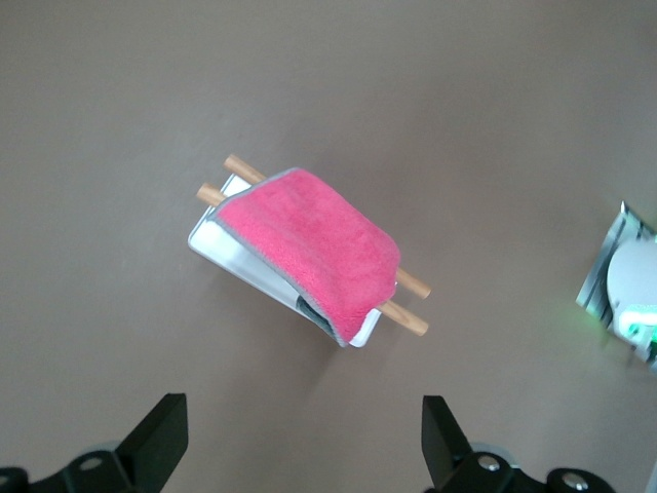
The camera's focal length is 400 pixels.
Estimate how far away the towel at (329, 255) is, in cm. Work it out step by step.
True size ≈ 15.0 cm
Endpoints: (258, 183), (378, 305)
Apparent size = √((378 - 258)² + (305 - 183)²) = 171 px
Distance from the camera = focal length · true size / apparent size = 400 · 15.0 / 171 = 35.1 cm
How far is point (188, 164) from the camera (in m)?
0.449
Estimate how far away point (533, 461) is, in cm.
54.8
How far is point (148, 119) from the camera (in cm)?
44.1
